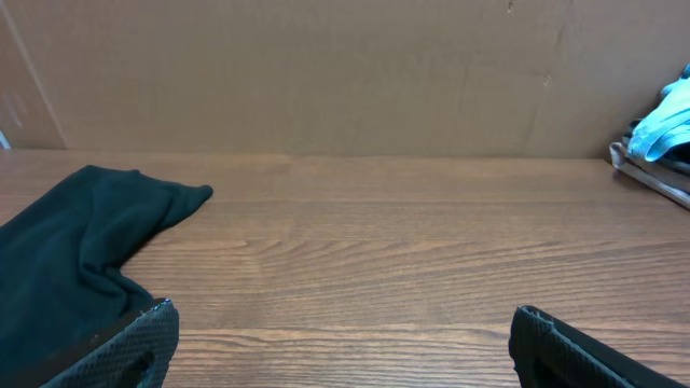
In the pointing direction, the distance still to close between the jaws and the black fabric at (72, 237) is 9 inches.
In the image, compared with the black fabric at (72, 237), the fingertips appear lower.
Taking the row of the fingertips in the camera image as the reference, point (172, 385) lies below it.
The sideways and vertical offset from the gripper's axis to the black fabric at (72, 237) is 11 inches left and 5 inches down.
